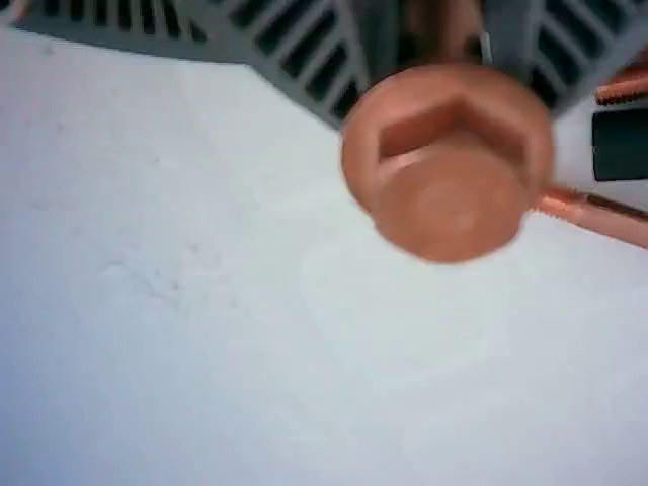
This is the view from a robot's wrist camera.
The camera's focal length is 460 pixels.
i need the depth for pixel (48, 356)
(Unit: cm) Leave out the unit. 21
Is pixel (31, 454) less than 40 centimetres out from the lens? Yes.
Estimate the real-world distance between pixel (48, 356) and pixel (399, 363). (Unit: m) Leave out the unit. 0.17
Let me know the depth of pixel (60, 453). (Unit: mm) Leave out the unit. 195
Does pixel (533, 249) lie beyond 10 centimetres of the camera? Yes.
